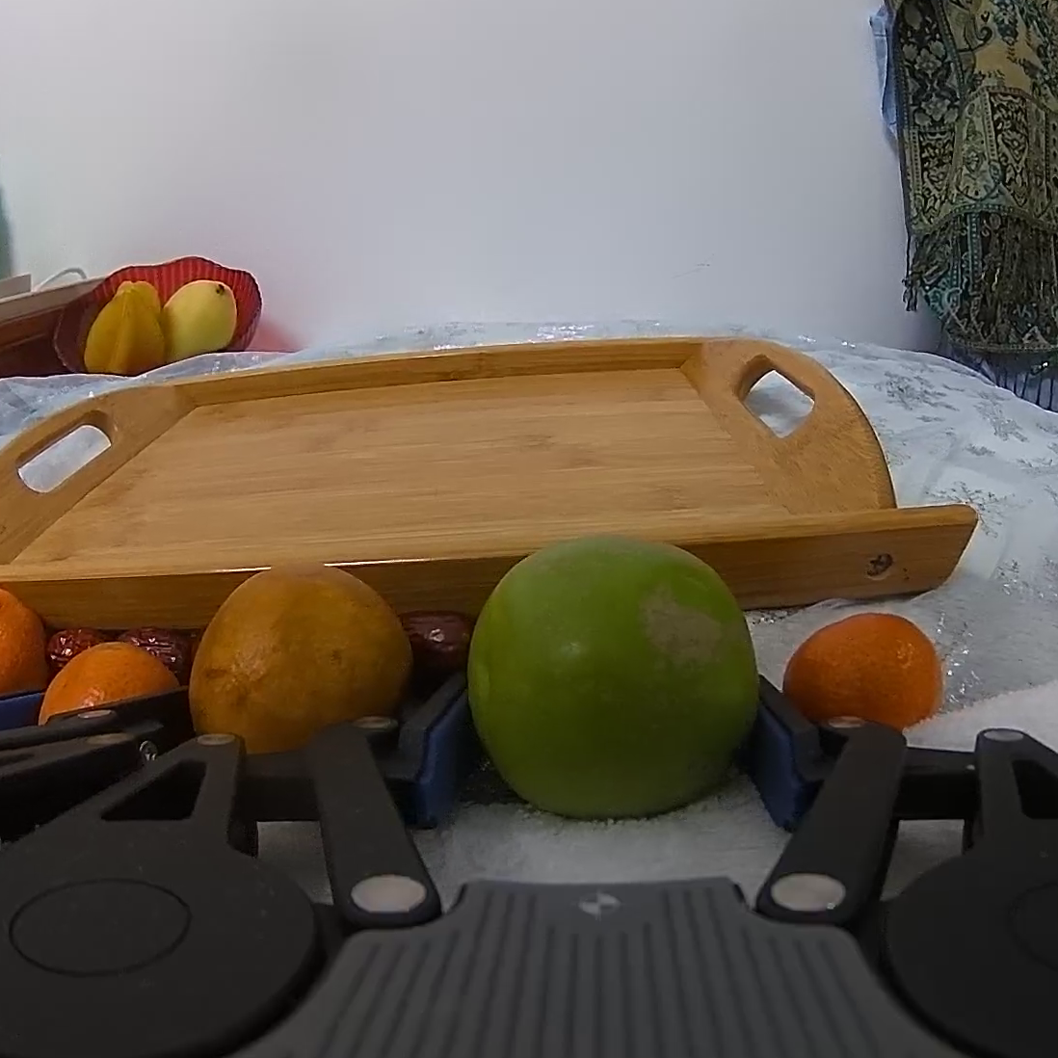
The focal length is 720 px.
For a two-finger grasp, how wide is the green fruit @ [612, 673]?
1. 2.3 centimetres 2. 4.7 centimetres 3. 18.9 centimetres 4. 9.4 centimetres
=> 2
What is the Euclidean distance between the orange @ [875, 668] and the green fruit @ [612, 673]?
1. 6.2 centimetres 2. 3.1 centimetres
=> 1
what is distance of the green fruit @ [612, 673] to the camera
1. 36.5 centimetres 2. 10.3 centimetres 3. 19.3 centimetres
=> 2
